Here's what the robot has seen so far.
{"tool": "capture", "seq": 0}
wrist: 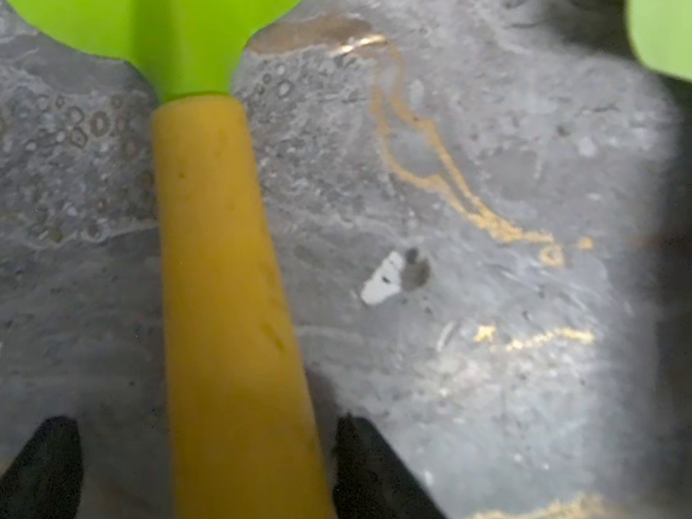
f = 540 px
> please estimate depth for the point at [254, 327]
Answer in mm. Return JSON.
{"estimate_mm": 82}
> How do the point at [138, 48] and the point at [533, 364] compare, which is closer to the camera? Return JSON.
{"estimate": "point at [138, 48]"}
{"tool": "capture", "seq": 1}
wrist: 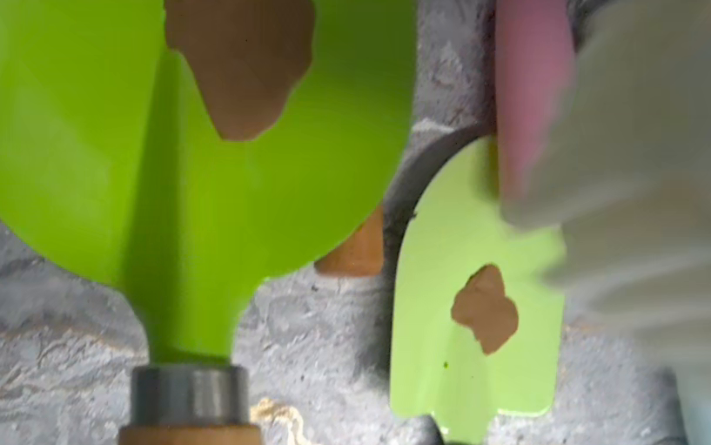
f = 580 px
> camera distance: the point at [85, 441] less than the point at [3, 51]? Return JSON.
{"estimate": false}
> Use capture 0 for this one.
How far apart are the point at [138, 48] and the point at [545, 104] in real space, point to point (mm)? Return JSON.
{"estimate_mm": 78}
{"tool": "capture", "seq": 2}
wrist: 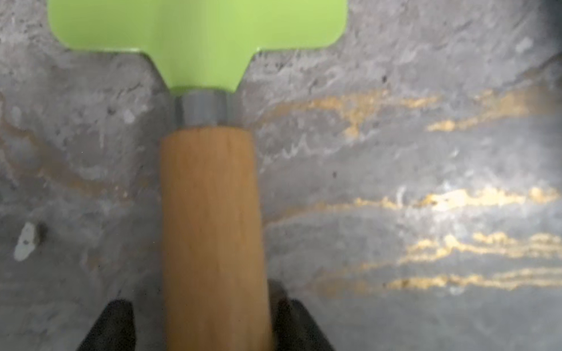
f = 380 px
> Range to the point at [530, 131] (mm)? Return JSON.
{"estimate_mm": 102}
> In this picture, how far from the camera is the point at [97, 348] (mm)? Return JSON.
{"estimate_mm": 80}
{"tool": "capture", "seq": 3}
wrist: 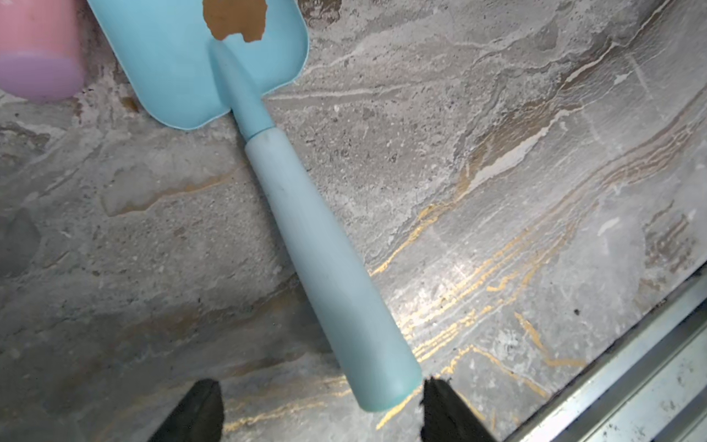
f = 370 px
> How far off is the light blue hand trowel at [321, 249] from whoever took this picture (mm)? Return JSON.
{"estimate_mm": 135}
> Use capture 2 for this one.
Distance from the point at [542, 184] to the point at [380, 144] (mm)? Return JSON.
{"estimate_mm": 37}
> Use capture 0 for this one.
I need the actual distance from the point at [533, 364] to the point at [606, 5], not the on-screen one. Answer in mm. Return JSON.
{"estimate_mm": 65}
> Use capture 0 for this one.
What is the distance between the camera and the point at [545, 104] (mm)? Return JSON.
{"estimate_mm": 111}
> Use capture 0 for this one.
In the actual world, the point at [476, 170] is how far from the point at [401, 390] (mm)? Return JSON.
{"estimate_mm": 41}
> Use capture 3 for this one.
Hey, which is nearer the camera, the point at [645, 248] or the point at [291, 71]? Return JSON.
{"estimate": "point at [291, 71]"}
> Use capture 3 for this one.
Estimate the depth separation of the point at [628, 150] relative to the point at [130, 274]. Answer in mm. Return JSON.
{"estimate_mm": 55}
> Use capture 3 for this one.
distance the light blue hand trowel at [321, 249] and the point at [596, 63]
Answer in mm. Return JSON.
{"estimate_mm": 170}
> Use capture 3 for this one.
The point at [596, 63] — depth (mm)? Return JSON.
{"estimate_mm": 192}
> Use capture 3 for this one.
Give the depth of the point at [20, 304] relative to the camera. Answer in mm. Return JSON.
{"estimate_mm": 130}
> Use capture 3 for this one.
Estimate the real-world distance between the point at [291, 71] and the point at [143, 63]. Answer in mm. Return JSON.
{"estimate_mm": 57}
